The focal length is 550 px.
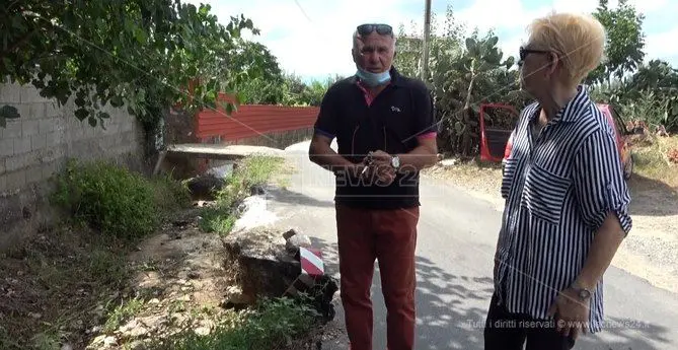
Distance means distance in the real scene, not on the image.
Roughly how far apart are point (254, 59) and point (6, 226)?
3.07m

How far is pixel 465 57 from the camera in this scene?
994cm

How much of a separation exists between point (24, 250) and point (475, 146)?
7760 millimetres

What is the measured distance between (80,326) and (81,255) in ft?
4.98

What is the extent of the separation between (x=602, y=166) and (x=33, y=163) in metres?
5.34

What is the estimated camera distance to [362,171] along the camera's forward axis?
7.34 feet

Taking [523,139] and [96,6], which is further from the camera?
[96,6]

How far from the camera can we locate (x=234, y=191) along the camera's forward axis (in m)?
7.78

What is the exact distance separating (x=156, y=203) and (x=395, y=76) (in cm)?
568

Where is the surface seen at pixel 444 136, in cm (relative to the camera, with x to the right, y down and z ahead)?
(206, -75, 1073)

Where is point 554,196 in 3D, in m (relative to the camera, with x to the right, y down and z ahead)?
(0.64, 0.06, 1.62)

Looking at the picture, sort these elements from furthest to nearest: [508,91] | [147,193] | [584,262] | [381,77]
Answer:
1. [508,91]
2. [147,193]
3. [381,77]
4. [584,262]

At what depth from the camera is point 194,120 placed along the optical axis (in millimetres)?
10773

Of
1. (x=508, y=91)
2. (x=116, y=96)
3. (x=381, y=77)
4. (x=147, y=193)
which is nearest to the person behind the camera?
(x=381, y=77)

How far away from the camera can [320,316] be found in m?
3.17

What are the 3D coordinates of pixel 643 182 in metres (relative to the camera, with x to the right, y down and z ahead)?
(4.65, 0.11, 8.40)

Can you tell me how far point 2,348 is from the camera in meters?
3.17

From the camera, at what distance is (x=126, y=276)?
15.8 ft

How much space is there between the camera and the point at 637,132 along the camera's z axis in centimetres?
916

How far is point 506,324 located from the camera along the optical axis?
6.15 feet

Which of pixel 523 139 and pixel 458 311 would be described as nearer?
pixel 523 139

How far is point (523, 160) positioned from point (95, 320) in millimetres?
3317

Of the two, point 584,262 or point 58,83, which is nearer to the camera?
point 584,262
